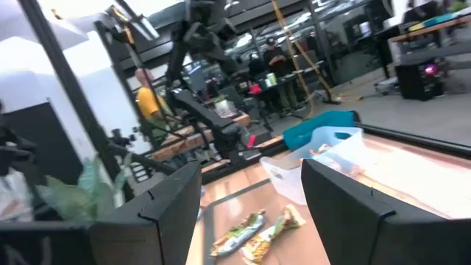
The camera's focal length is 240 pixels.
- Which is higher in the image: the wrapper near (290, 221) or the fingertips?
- the fingertips
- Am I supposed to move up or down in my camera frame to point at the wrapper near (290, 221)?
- down
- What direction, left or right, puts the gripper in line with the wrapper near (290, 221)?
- right
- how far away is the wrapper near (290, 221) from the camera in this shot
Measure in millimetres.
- 410 millimeters
